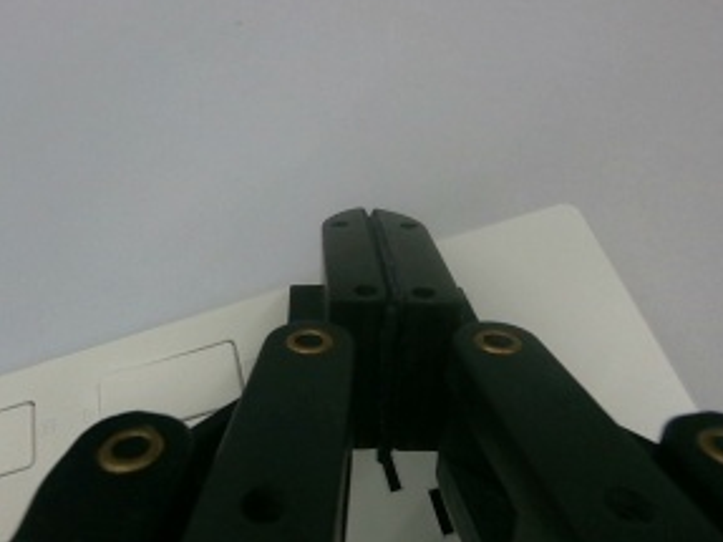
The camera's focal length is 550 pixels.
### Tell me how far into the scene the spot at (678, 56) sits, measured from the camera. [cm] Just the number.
16.8

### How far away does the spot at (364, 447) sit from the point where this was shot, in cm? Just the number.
8.9

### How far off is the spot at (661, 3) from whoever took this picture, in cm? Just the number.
18.0

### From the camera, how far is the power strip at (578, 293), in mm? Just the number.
114

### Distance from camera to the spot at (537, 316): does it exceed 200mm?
no

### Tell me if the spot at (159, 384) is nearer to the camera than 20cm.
yes

